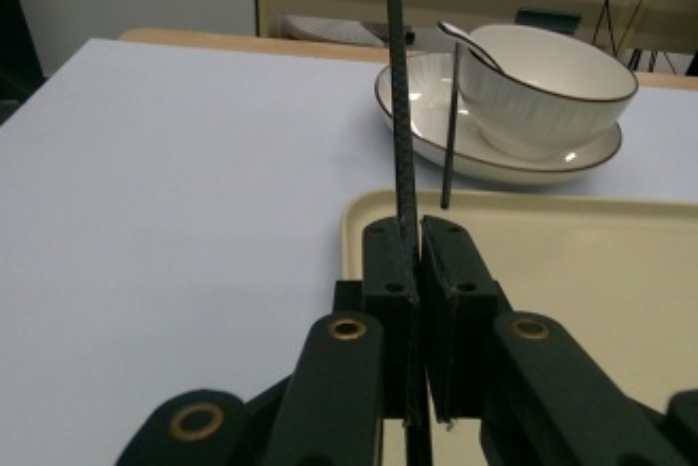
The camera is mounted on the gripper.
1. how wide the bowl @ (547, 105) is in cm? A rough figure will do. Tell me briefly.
Looks like 10 centimeters.
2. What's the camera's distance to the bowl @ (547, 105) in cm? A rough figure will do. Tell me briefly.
27 centimeters or so.
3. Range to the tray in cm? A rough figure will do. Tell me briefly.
26 centimeters.
